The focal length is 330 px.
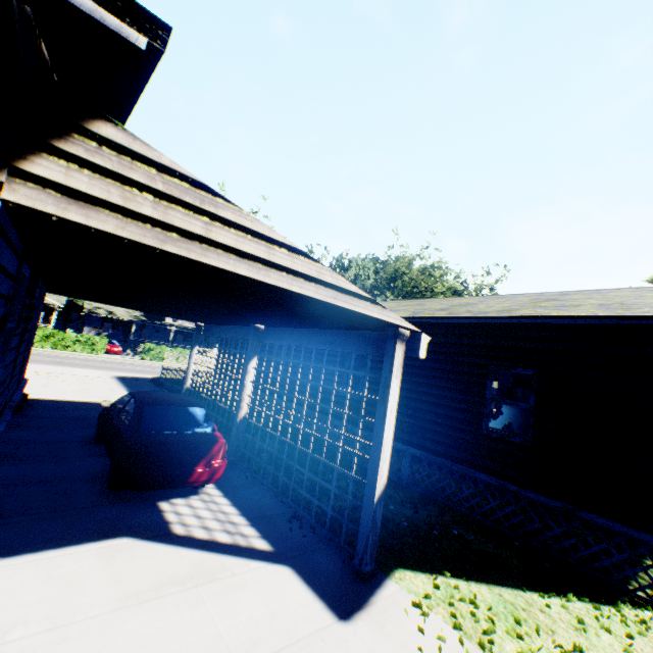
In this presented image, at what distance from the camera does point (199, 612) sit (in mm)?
3666

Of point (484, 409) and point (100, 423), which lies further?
point (100, 423)

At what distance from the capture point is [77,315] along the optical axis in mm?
61656

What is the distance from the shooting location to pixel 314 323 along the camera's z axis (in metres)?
6.45

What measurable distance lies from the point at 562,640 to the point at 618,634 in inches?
40.6

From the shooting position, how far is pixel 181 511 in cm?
574

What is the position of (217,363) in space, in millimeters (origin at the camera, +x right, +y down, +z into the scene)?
(-6817, 2336, 20484)

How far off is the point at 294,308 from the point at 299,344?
8.31ft

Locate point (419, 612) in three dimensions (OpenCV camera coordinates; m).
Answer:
(1.21, 3.71, 4.23)

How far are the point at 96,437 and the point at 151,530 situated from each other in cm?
477

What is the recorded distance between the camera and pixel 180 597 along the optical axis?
384cm

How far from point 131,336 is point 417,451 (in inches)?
1834

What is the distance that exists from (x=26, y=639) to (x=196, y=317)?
25.9 feet

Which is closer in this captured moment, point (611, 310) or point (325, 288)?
point (325, 288)

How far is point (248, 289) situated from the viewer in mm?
3926

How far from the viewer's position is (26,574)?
3.79 m

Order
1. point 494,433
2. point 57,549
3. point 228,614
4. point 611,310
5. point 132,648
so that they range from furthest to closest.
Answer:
1. point 494,433
2. point 611,310
3. point 57,549
4. point 228,614
5. point 132,648

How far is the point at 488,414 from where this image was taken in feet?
25.2

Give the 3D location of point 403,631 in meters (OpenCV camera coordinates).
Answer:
(0.92, 3.63, 3.89)

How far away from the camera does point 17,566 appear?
12.8ft

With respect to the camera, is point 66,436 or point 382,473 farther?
point 66,436

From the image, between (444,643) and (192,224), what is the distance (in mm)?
5361

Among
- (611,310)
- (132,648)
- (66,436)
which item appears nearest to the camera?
(132,648)
